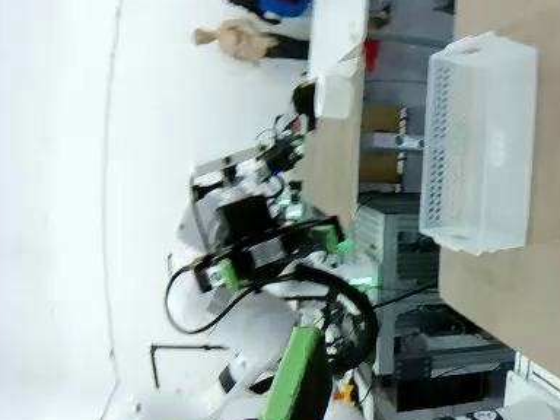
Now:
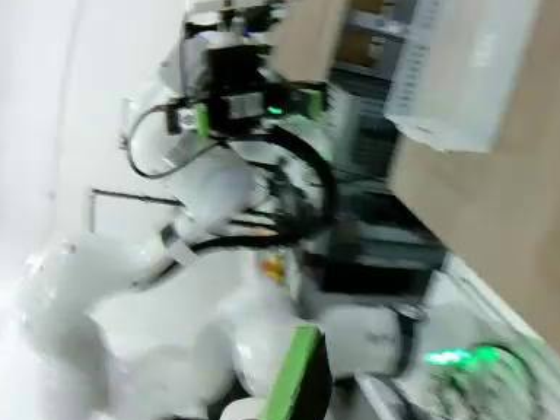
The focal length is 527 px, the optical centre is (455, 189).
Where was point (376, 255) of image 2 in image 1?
[445, 365]
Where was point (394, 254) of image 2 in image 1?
[461, 360]
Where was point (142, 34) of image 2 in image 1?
[170, 192]
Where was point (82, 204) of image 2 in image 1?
[142, 361]
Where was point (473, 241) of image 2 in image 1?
[529, 336]
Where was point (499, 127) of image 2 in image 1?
[529, 220]
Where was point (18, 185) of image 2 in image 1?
[75, 355]
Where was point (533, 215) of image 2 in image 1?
out of view
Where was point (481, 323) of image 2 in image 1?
out of view
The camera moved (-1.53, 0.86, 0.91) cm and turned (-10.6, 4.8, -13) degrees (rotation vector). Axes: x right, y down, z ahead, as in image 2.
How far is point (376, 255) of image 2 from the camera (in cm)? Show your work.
Same point in image 1: (445, 365)
Lens distortion: too large to triangulate
Depth by eye ≈ 211.2 cm
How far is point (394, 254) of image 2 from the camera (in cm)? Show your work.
Same point in image 1: (461, 360)
Lens distortion: too large to triangulate
Depth by eye ≈ 217.6 cm
